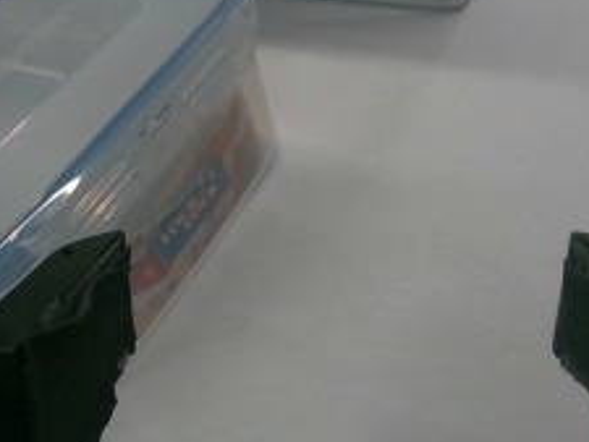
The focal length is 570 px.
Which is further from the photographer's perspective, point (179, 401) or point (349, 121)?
point (349, 121)

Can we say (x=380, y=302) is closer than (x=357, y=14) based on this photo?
Yes

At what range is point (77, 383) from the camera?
0.243ft

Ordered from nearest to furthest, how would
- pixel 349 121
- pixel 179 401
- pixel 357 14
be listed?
pixel 179 401 → pixel 349 121 → pixel 357 14

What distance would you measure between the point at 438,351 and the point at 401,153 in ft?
0.25

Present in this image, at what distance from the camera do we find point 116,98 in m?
0.14

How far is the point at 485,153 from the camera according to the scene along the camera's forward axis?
196mm

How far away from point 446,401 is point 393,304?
1.24 inches

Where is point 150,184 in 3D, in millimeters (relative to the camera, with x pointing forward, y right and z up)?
(148, -37, 9)

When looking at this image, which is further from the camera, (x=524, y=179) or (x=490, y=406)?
(x=524, y=179)

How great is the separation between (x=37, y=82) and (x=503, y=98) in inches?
6.17

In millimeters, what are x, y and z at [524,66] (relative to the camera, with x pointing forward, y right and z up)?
(218, 88, 59)

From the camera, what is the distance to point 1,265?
11.8 cm

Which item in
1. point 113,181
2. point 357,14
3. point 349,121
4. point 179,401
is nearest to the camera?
point 113,181

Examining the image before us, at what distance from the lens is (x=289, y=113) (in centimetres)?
22.4

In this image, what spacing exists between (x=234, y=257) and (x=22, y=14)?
10.0 centimetres

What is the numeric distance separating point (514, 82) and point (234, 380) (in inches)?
5.87

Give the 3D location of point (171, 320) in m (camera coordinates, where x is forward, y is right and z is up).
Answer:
(0.176, -0.038, -0.031)

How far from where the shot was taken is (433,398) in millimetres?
149

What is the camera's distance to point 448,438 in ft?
0.47

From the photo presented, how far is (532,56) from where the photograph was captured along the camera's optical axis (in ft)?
0.72

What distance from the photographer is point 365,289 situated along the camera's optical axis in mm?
172
